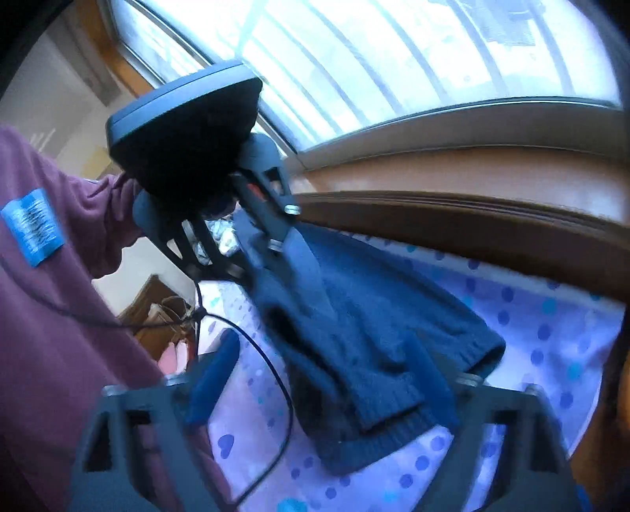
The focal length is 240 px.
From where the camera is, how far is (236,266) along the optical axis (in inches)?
6.02

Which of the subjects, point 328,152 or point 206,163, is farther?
point 328,152

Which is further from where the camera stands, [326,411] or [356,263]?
[356,263]

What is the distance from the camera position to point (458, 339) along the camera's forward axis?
17.4 cm

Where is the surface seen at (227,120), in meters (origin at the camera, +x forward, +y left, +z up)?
(0.103, 0.046, 0.076)

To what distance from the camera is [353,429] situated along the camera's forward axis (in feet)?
0.578

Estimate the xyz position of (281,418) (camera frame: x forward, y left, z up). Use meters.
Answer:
(0.254, 0.043, -0.186)

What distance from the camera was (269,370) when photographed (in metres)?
0.325

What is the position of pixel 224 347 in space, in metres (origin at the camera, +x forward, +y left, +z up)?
(0.103, 0.043, -0.038)

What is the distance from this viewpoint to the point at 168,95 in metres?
0.073

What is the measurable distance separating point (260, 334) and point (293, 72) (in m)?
0.577

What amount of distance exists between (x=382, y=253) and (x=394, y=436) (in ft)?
0.726

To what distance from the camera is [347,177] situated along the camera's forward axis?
39.7cm

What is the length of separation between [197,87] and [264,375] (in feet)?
1.132

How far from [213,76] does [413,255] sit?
0.866 ft

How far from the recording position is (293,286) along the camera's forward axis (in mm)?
152

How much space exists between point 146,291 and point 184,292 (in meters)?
0.390

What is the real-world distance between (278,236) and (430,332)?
6.08 inches

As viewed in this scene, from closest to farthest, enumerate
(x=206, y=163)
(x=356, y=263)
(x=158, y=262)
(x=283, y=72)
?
1. (x=206, y=163)
2. (x=356, y=263)
3. (x=283, y=72)
4. (x=158, y=262)

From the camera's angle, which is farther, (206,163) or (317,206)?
(317,206)

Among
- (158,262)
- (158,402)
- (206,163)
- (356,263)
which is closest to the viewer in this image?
(158,402)

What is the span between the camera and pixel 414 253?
0.272 m

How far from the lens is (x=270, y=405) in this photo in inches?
10.97
